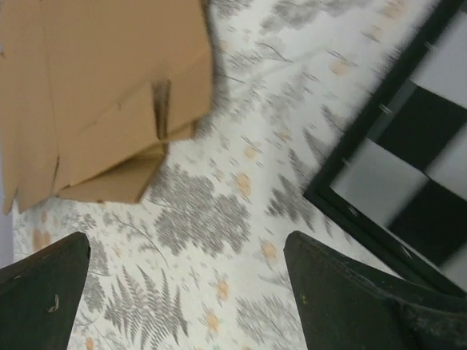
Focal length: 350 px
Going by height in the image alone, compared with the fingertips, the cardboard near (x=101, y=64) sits higher.
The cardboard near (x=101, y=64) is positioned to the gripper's left.
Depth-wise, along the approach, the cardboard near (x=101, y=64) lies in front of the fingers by 30.5cm.
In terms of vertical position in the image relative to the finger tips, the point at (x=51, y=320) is further down.
